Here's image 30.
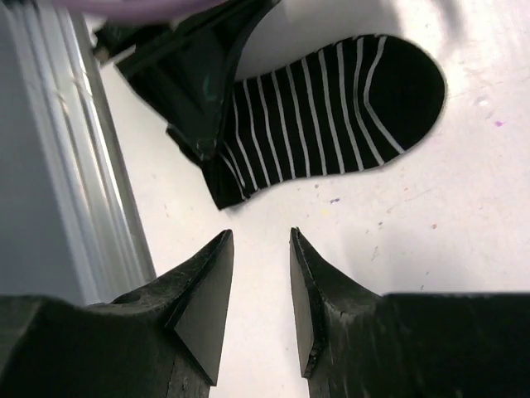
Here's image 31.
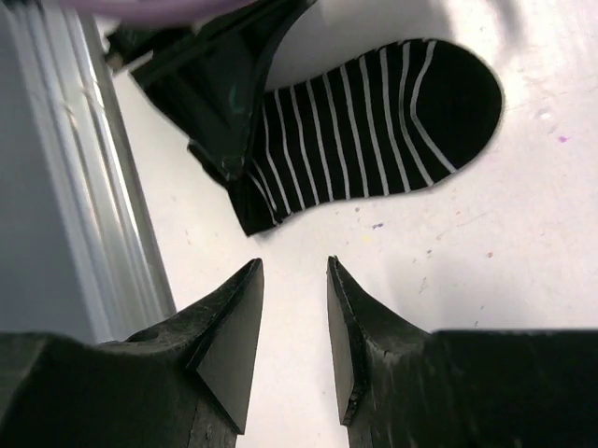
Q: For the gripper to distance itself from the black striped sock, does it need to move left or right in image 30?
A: Left
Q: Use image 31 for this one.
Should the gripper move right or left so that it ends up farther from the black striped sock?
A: Left
